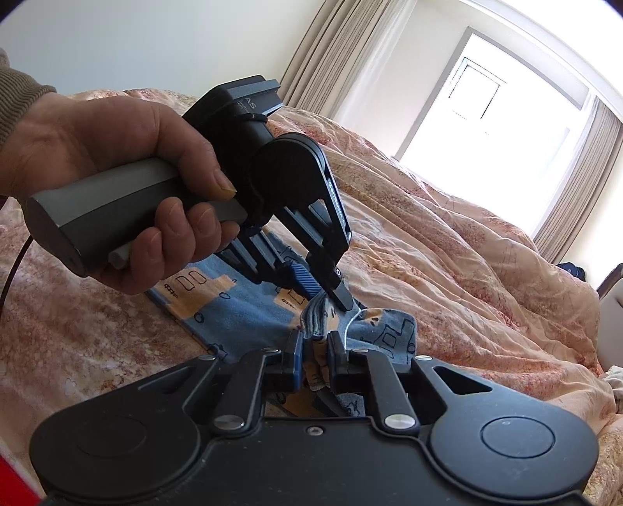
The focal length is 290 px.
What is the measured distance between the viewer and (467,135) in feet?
8.759

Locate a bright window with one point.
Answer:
(487, 117)

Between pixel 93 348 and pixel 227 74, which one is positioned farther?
pixel 227 74

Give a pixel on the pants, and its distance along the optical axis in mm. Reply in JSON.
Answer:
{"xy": [241, 311], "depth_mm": 233}

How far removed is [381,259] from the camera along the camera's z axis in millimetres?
450

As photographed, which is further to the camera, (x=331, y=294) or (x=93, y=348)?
(x=331, y=294)

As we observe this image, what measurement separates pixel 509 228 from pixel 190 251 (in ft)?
4.491

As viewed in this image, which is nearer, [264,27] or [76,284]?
[76,284]

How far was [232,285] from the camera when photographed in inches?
9.98

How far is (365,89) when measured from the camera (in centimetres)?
231.5

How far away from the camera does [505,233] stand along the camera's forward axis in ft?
3.543

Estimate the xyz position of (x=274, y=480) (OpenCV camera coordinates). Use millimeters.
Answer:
(-7, 37, 41)

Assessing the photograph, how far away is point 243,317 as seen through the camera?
0.228 meters

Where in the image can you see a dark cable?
(16, 265)

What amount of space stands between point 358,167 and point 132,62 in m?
1.565

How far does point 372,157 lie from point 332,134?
0.705ft

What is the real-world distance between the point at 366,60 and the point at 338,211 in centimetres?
271.6

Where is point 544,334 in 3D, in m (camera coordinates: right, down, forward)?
(0.575, 0.166, 0.548)

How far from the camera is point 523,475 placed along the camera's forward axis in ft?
0.107

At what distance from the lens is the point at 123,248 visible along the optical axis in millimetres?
108
